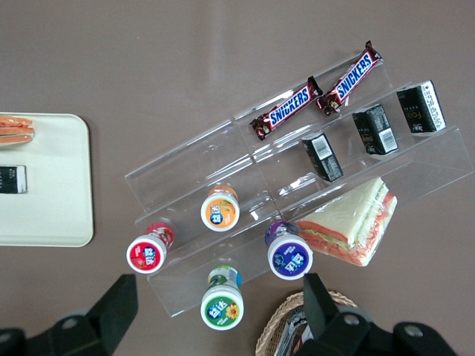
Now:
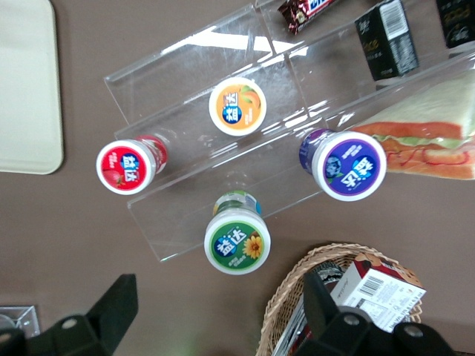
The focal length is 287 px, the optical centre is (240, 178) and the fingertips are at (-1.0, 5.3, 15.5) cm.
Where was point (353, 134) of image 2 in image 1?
[291, 238]
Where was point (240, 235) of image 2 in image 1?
[223, 304]
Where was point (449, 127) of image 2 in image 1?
[343, 237]
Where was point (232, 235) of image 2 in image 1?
[218, 304]
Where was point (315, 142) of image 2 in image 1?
[272, 237]
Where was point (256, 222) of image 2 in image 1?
[233, 296]
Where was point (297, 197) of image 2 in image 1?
[266, 268]
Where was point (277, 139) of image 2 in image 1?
[249, 228]
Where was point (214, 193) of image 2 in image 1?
[208, 267]
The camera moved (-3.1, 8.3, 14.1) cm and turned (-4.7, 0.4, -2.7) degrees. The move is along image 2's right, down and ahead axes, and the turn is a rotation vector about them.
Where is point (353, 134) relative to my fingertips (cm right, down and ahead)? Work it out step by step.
In image 1: (291, 238)
Lens distortion: small
With the camera's turn undone = (291, 238) rotated by (4.7, -0.4, 2.7) degrees = (286, 216)
Parallax in y = 216 - 134 = 82 px
Pixels from centre = 216 - 178 = 38 px
Depth = (focal length × move down - pixels from centre × move ahead) / parallax = (287 × 8.3 - 38 × 14.1) / 82 = (2382.1 - 535.8) / 82 = 1846.3 / 82 = 22.5 cm
Right of the camera = (x - centre x) × depth / focal length = (353 - 240) × 22.5 / 287 = 8.9 cm
Down from the camera = (y - centre y) × depth / focal length = (134 - 178) × 22.5 / 287 = -3.4 cm
Offset = (right, down, depth) - fingertips = (8.9, -3.4, 22.5) - (-1.0, 5.3, 15.5) = (9.9, -8.7, 7.0) cm
Between the fingers? no
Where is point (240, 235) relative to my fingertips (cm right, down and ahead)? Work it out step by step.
In image 1: (223, 304)
Lens distortion: small
With the camera's turn undone = (223, 304) rotated by (4.7, -0.4, 2.7) degrees = (216, 276)
Parallax in y = 276 - 235 = 41 px
Pixels from centre = 276 - 178 = 98 px
Depth = (focal length × move down - pixels from centre × move ahead) / parallax = (287 × 8.3 - 98 × 14.1) / 41 = (2382.1 - 1381.8) / 41 = 1000.3 / 41 = 24.4 cm
Right of the camera = (x - centre x) × depth / focal length = (240 - 240) × 24.4 / 287 = 0.0 cm
Down from the camera = (y - centre y) × depth / focal length = (235 - 178) × 24.4 / 287 = 4.8 cm
Offset = (right, down, depth) - fingertips = (0.0, 4.8, 24.4) - (-1.0, 5.3, 15.5) = (1.0, -0.5, 8.9) cm
Between the fingers? no
